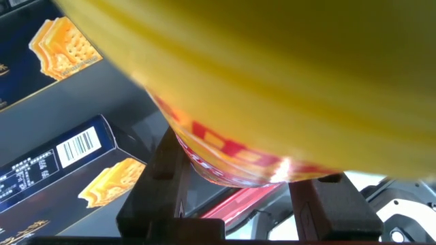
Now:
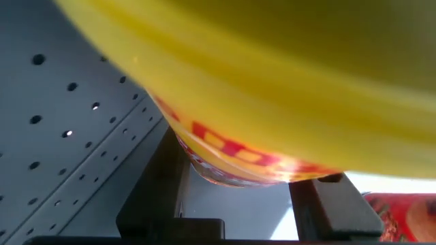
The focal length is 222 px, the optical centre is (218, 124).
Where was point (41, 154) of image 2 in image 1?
out of view
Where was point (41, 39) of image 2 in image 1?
out of view
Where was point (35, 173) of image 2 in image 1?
out of view
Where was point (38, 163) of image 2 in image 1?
out of view
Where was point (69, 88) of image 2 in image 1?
out of view
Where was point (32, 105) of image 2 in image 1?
out of view
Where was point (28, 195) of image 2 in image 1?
out of view
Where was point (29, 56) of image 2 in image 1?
out of view
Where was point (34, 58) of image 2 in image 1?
out of view
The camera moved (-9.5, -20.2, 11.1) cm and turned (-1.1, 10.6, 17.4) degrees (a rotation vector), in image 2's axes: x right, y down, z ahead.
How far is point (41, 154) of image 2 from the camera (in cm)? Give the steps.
In image 1: out of view, so can't triangulate
Estimated depth ≈ 12.7 cm
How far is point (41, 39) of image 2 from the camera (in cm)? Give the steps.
In image 1: out of view, so can't triangulate
Estimated depth ≈ 9.2 cm
